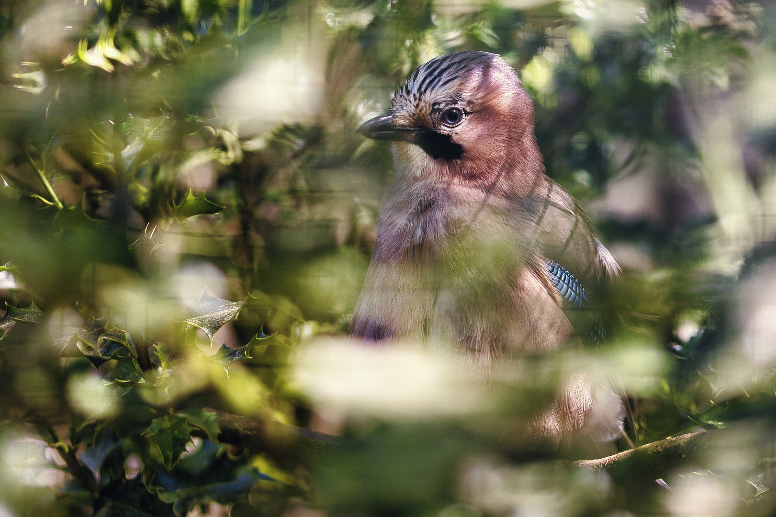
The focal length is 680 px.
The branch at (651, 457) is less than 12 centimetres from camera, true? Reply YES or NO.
NO

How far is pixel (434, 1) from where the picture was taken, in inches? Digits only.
11.7

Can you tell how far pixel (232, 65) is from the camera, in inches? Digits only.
10.2

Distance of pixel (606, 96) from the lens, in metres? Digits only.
0.303

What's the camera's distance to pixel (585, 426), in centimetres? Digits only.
30.3

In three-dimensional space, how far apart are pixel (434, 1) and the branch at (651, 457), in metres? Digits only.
0.208

